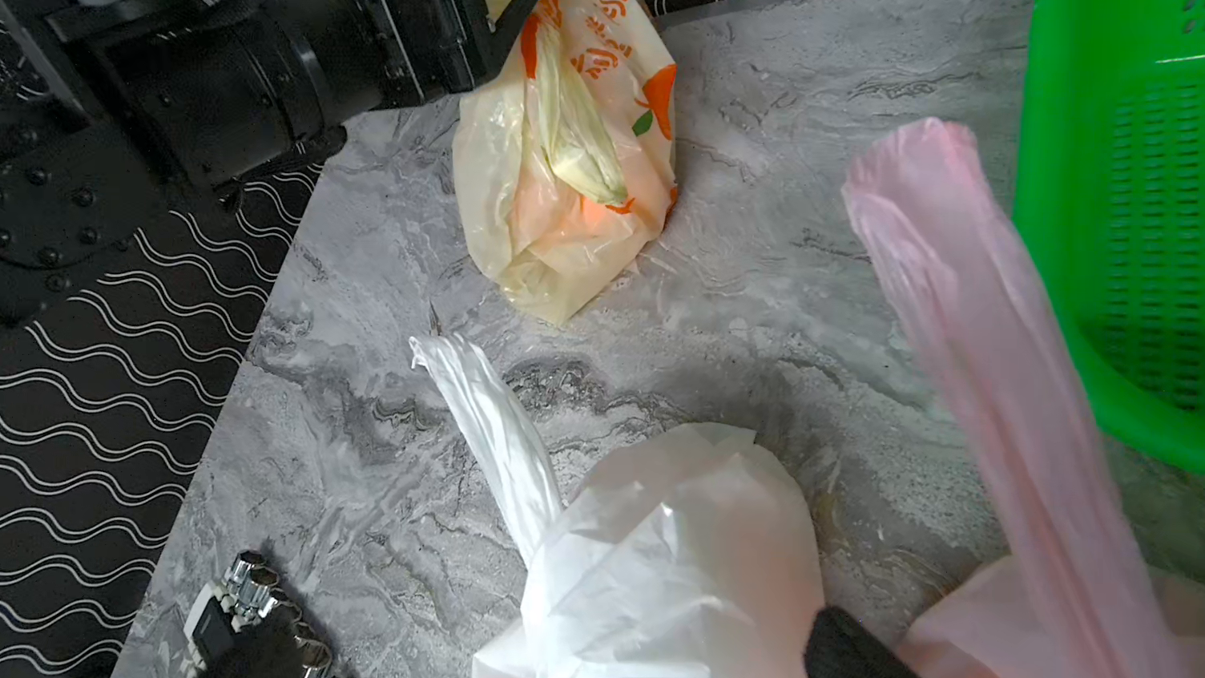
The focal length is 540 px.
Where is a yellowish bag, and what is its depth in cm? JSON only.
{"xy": [562, 141], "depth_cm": 34.2}
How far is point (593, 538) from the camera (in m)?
0.224
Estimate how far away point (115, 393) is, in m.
0.594
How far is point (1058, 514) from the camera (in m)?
0.123
